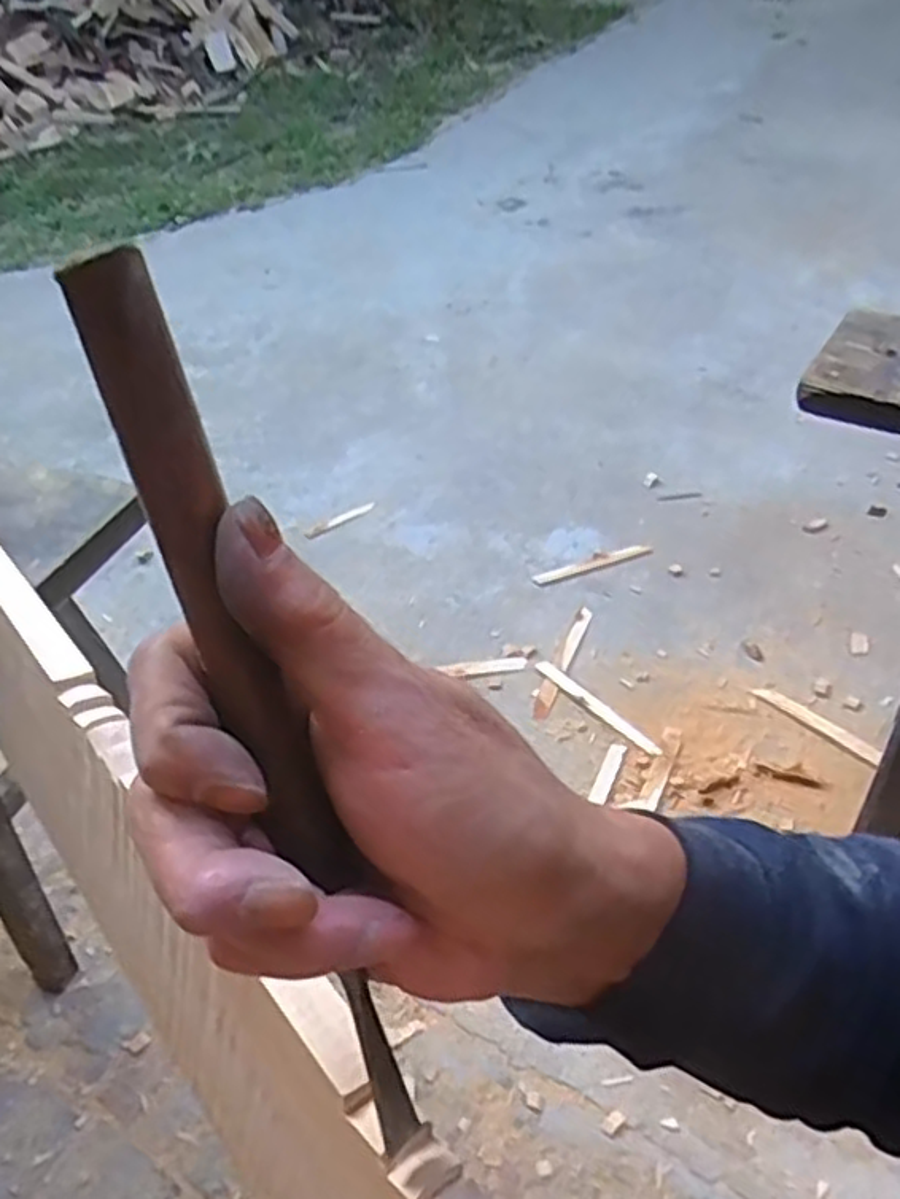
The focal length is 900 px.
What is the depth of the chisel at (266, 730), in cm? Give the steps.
Edges: (93, 257), (416, 1134)
True size ≈ 22.9 cm
Apparent size = √((416 - 93)² + (1134 - 257)²) = 935 px
Depth = focal length · true size / apparent size = 900 · 22.9 / 935 = 22.0 cm
